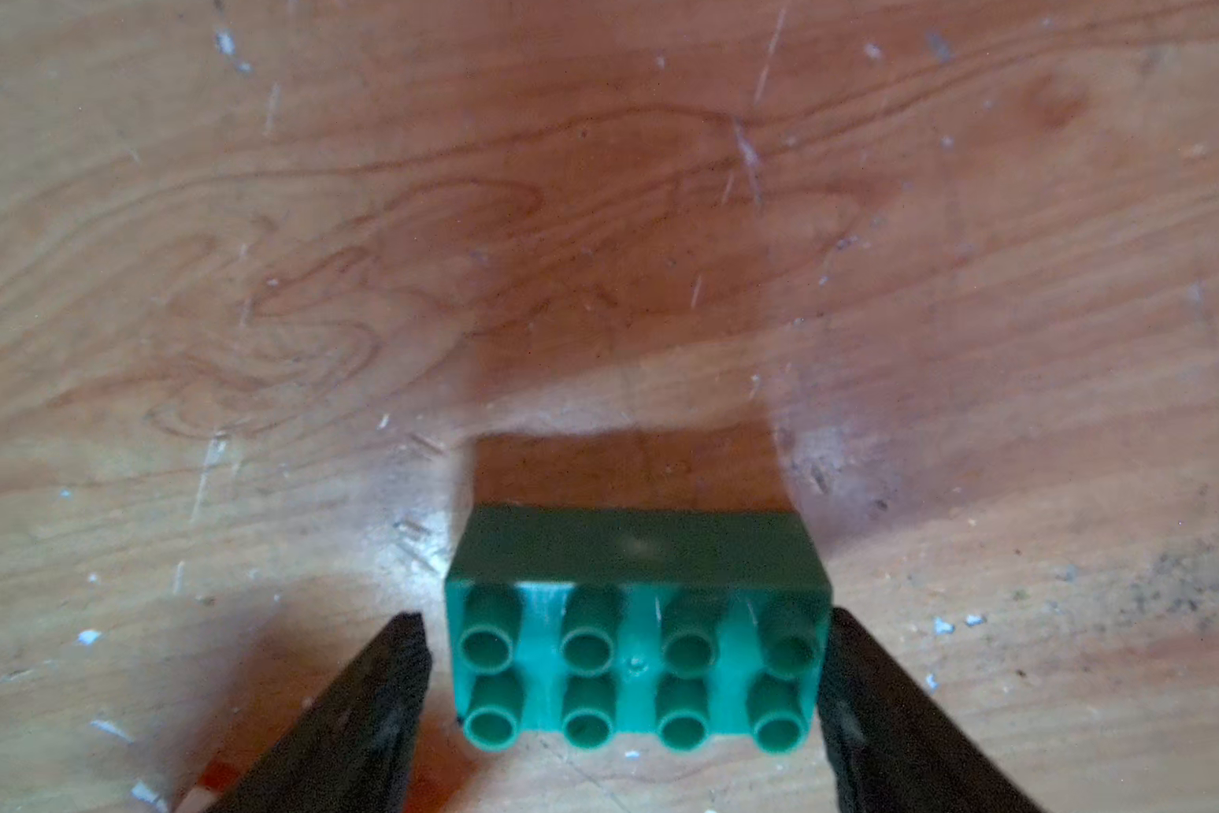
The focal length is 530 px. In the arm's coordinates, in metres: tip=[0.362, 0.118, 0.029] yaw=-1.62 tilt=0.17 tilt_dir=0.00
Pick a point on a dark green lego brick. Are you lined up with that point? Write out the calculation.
Dark green lego brick: at (640, 663)
Where the gripper would land: (628, 641)
Offset right in the image ≈ 0.002 m
Offset up in the image ≈ 0.001 m
Image right, in the arm's axes = (cos(yaw), sin(yaw)) = (cos(-1.62), sin(-1.62)) = (-0.049, -0.999)
Image up, in the arm's axes = (-sin(yaw), cos(yaw)) = (0.999, -0.049)
Move = offset right × image right + offset up × image up = 0.002 × (-0.049, -0.999) + 0.001 × (0.999, -0.049) = (0.001, -0.002) m
Target = tip + move = (0.362, 0.118) + (0.001, -0.002) = (0.363, 0.116) m
Length of the move = √(0.001² + (-0.002)²) = 0.002 m
Lined up (within 0.02 m)? 0.002 < 0.02, so yes
